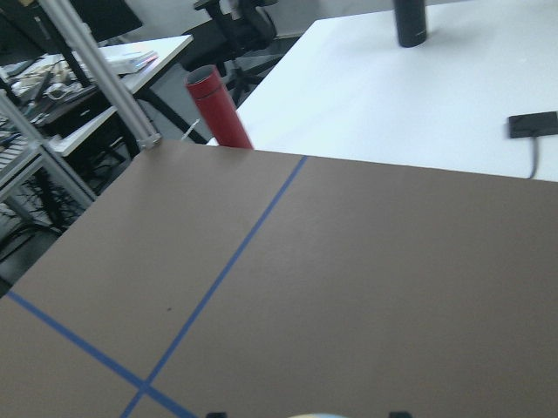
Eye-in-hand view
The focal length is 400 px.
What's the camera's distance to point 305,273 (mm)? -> around 510 millimeters
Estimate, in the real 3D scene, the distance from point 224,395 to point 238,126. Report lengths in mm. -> around 490 millimeters
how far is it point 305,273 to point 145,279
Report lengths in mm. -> around 258 millimeters
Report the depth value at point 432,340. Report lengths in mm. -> around 401 millimeters
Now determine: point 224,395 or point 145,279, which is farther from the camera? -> point 145,279
